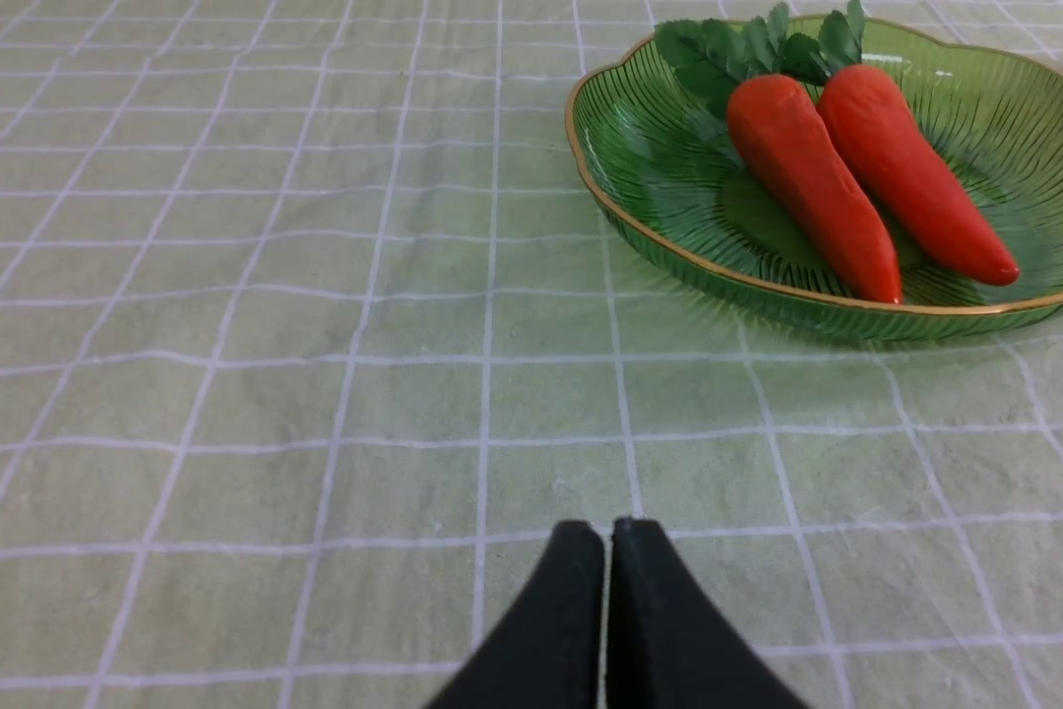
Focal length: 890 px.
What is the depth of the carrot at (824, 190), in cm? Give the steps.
Actual size ≈ 2.9 cm
Edge pixels: (788, 211), (851, 175)
Size in the image = sqrt((851 - 788)^2 + (211 - 175)^2) = 73 px
Depth = focal length * actual size / size in the image = 890 * 2.9 / 73 = 35.4 cm
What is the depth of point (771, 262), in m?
0.374
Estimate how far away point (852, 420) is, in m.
0.307
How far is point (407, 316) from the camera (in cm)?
34.1
